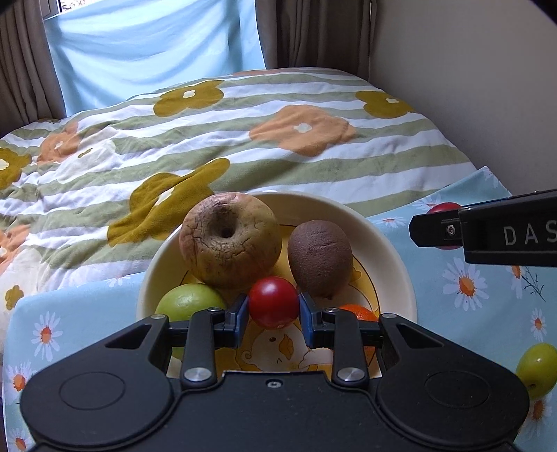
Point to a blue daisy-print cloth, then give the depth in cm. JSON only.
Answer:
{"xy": [470, 289], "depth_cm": 20.0}

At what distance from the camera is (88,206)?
1.762ft

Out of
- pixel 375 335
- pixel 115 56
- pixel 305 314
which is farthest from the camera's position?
pixel 115 56

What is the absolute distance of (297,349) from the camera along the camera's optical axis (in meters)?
0.175

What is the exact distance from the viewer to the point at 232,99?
77.5 centimetres

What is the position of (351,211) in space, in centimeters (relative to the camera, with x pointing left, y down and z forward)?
(-6.5, -2.5, 21.0)

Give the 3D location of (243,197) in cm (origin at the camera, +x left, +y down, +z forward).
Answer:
(2.1, -3.0, 17.7)

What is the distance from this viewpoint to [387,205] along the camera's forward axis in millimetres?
488

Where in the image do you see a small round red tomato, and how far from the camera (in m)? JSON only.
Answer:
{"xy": [273, 301], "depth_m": 0.137}

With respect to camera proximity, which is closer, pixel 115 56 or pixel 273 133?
pixel 273 133

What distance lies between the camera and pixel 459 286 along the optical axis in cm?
20.3

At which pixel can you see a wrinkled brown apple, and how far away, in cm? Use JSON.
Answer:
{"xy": [230, 240], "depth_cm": 16.5}

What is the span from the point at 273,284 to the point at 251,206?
59mm

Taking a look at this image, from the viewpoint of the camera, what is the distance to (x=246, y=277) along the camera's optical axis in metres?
0.165

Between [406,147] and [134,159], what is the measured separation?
749 millimetres

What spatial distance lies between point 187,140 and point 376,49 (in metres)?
1.049

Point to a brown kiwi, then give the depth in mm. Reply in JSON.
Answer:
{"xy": [320, 263], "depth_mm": 179}

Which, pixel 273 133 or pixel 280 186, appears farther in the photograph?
pixel 273 133

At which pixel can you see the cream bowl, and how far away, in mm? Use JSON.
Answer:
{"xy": [371, 249], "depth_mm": 200}

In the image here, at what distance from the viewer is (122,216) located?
0.516 m

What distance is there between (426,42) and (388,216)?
0.962 meters

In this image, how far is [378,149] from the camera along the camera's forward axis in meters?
0.602

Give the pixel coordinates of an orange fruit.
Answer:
(359,311)
